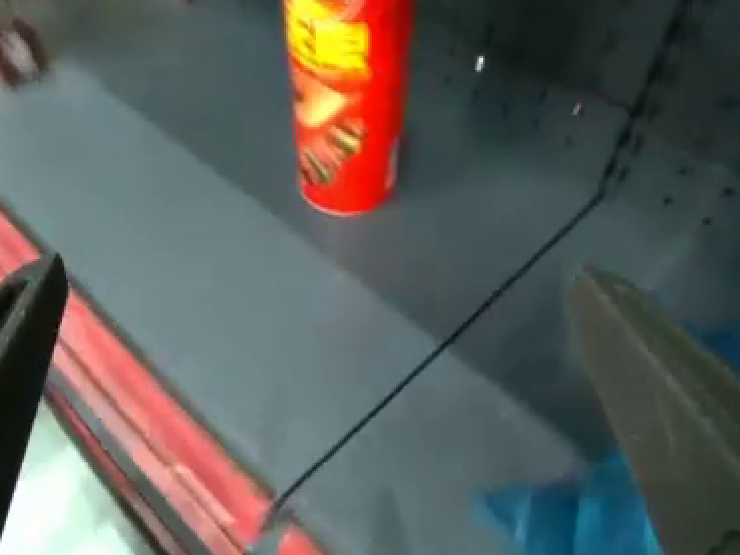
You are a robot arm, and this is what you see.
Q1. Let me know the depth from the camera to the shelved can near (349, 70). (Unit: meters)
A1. About 0.368 m

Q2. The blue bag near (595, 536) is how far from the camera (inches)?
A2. About 10.5 in

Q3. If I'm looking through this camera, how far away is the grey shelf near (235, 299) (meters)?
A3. About 0.398 m

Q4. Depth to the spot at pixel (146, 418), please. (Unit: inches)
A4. About 15.2 in

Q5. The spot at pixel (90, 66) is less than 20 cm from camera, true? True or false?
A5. False

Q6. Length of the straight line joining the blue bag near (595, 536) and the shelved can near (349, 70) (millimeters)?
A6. About 259 mm

